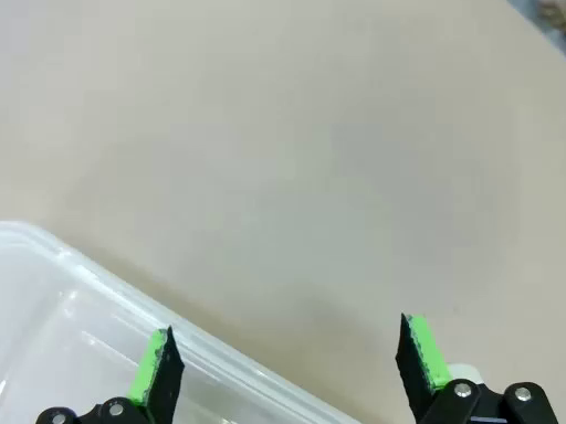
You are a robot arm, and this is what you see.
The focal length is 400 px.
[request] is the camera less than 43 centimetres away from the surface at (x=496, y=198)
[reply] Yes.
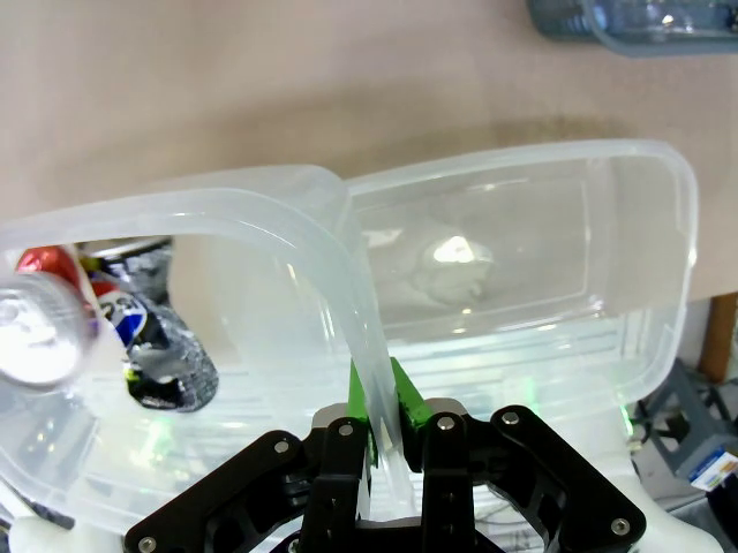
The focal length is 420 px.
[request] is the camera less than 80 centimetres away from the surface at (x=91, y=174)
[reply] Yes.
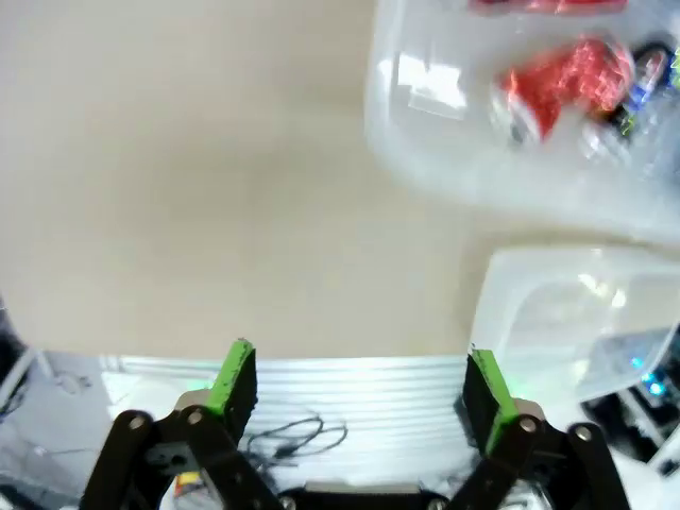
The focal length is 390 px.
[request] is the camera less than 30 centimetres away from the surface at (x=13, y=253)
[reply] No.
